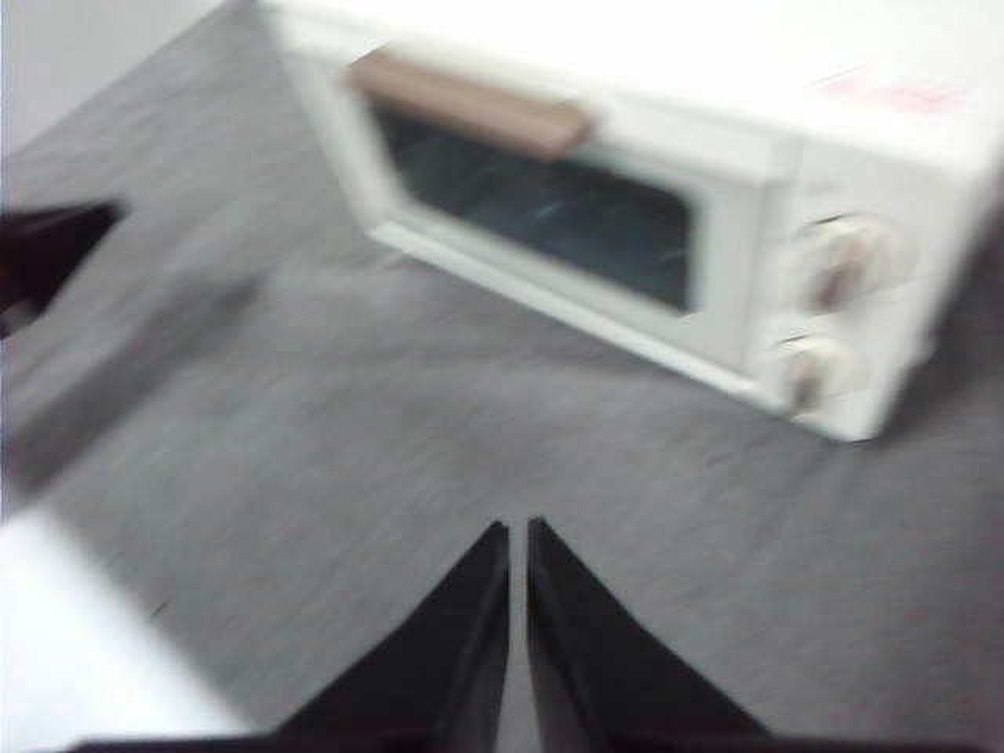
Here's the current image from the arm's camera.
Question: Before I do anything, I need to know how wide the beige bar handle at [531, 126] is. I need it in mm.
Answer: 23 mm

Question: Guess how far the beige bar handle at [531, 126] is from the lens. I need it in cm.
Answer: 30 cm

